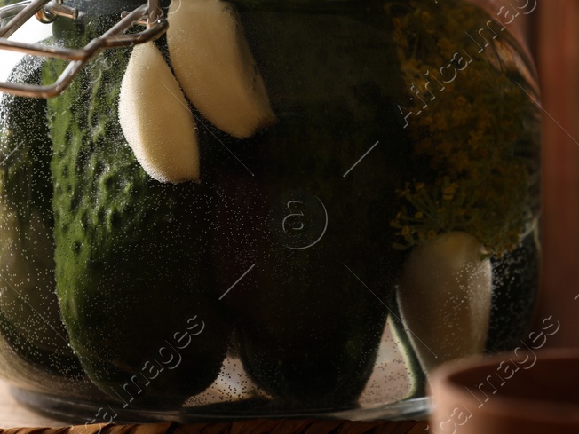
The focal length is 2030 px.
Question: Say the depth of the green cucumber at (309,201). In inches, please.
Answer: 15.9 inches

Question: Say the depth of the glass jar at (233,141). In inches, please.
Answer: 15.9 inches

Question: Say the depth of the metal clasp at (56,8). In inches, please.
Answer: 16.4 inches

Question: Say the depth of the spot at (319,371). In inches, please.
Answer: 16.3 inches

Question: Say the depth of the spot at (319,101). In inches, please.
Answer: 16.0 inches

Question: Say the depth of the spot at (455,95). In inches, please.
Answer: 16.6 inches

